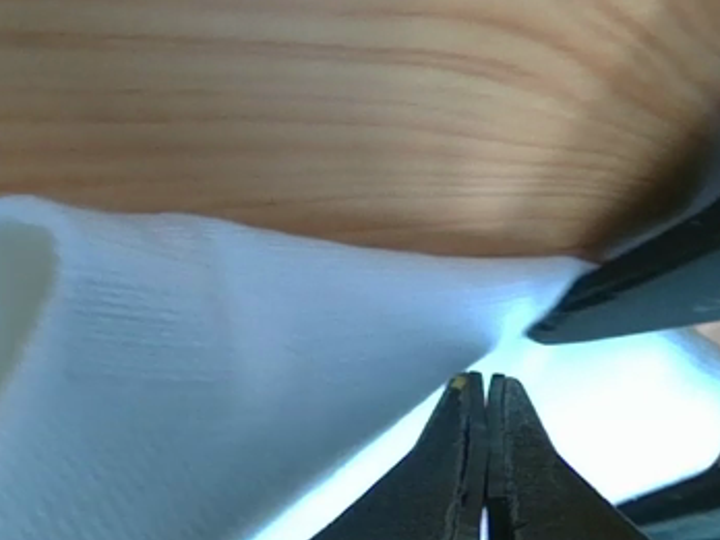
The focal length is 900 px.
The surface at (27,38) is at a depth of 0.084 m.
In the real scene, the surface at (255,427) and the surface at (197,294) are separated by 0.026 m, point to point.
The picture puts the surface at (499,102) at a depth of 0.136 m.
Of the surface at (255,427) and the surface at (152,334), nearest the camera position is the surface at (152,334).
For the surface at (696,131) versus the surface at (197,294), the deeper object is the surface at (696,131).
